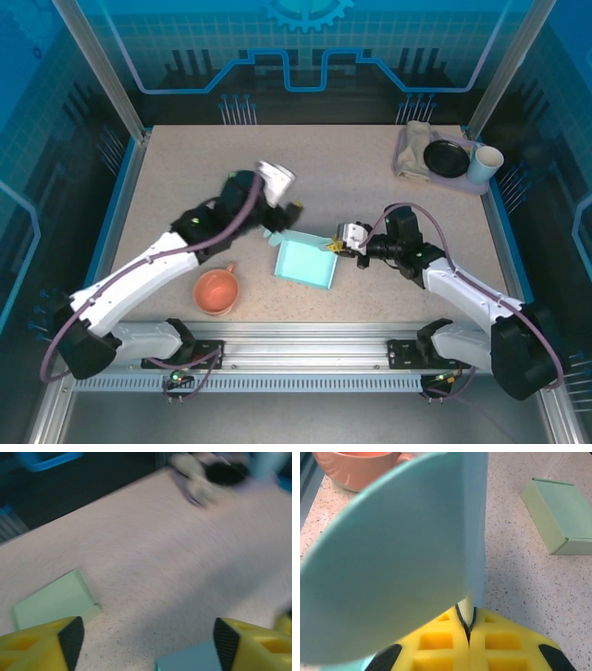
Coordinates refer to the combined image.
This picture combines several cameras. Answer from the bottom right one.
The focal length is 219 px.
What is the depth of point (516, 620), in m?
0.27
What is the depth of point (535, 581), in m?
0.31
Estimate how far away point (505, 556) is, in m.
0.33
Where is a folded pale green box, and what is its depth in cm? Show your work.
Position in the image: (565, 518)
Edges: (532, 478), (588, 554)
Size in the image = √((588 − 532)² + (554 − 478)²) = 94 px
True size ≈ 16.9 cm
Depth = focal length × true size / size in the image = 219 × 16.9 / 94 = 39.4 cm
